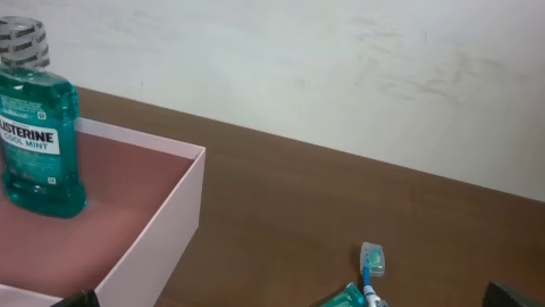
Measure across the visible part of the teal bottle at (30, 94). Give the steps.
True size ~ 17.5 cm
Edge pixels: (15, 18), (54, 216)
Size in the image = sqrt((54 - 15)**2 + (216 - 18)**2) = 202 px
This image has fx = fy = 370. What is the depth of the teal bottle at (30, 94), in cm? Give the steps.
Depth = focal length * true size / size in the image = 370 * 17.5 / 202 = 32.1 cm
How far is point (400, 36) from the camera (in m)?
0.539
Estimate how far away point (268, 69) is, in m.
0.594
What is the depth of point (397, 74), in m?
0.564
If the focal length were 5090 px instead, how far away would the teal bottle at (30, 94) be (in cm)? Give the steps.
Depth = focal length * true size / size in the image = 5090 * 17.5 / 202 = 441.0 cm
